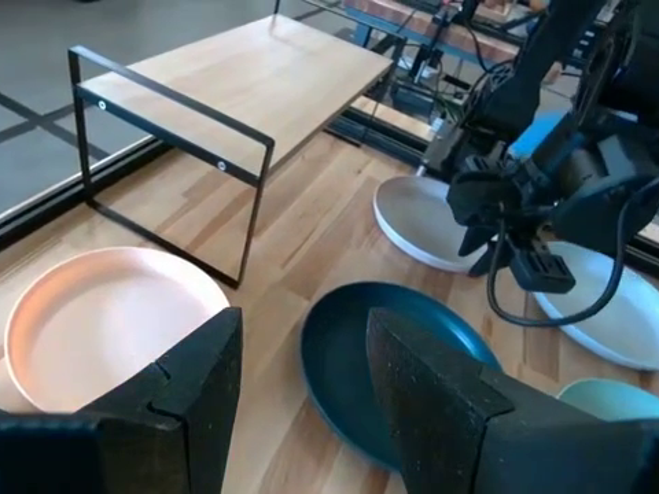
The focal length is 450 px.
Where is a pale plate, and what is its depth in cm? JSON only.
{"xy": [122, 301], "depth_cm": 42.4}
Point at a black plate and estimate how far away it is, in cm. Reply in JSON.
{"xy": [332, 331], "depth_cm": 43.6}
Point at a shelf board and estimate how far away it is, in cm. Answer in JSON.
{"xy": [275, 73], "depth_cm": 51.7}
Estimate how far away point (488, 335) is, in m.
0.494
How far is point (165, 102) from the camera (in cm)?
41.3
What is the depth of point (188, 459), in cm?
5.9
